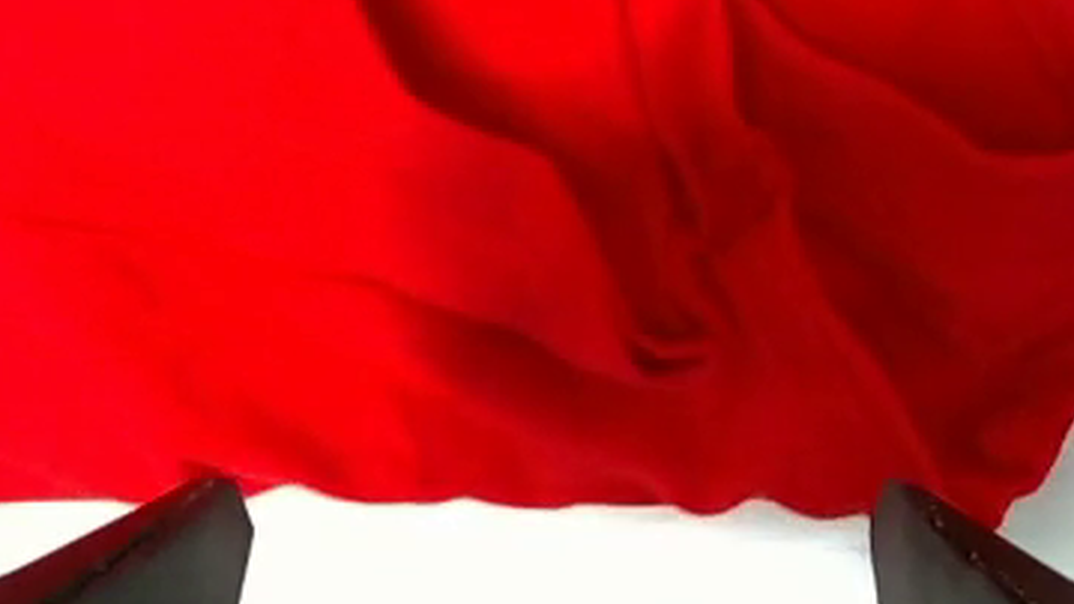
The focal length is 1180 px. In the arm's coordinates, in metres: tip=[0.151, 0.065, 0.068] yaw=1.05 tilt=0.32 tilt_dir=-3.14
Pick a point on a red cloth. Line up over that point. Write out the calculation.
Red cloth: pixel (402, 91)
Where the gripper would land: (618, 318)
Error right in the image ≈ -0.033 m
Error up in the image ≈ 0.035 m
Image right, in the arm's axes = (cos(yaw), sin(yaw)) = (cos(1.05), sin(1.05)) = (0.498, 0.867)
Image up, in the arm's axes = (-sin(yaw), cos(yaw)) = (-0.867, 0.498)
Move = error right × image right + error up × image up = -0.033 × (0.498, 0.867) + 0.035 × (-0.867, 0.498) = (-0.047, -0.011) m
New position = tip + move = (0.151, 0.065) + (-0.047, -0.011) = (0.104, 0.054) m
Length of the move = √((-0.047)² + (-0.011)²) = 0.048 m
Lined up before moving (within 0.02 m)? 0.048 ≥ 0.02, so no
